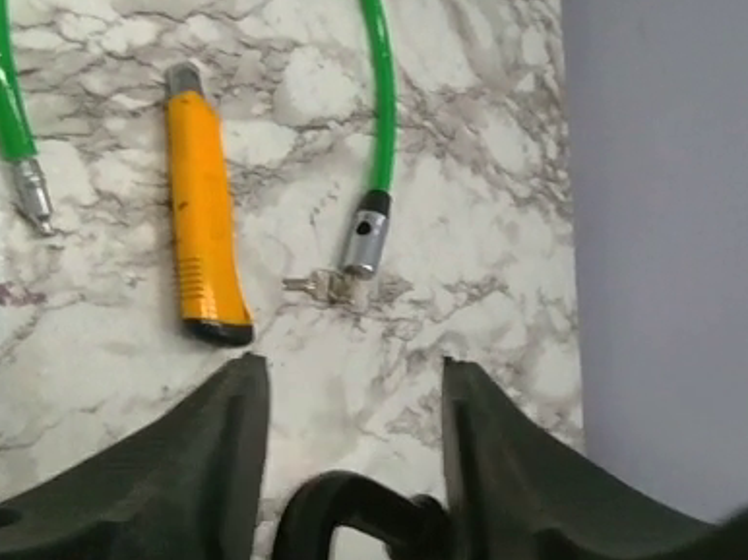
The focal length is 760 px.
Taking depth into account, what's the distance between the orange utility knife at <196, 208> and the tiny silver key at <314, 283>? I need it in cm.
10.9cm
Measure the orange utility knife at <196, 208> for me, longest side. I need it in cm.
13.8cm
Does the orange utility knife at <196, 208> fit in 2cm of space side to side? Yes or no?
no
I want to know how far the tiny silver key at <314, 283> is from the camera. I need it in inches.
17.9in
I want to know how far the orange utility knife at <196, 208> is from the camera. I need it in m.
0.364m
